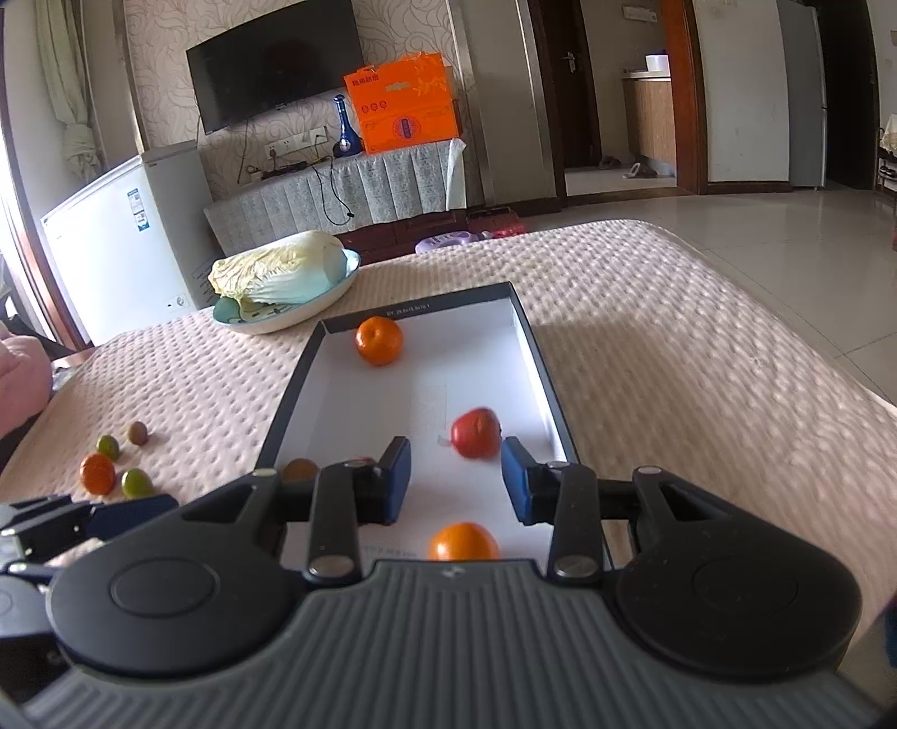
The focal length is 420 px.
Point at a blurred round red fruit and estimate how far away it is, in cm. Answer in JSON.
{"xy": [475, 433], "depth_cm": 23.3}
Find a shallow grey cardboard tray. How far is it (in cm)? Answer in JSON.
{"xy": [292, 393], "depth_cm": 28.2}
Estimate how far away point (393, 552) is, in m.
0.198
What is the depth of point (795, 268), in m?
1.313
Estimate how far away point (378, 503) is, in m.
0.091
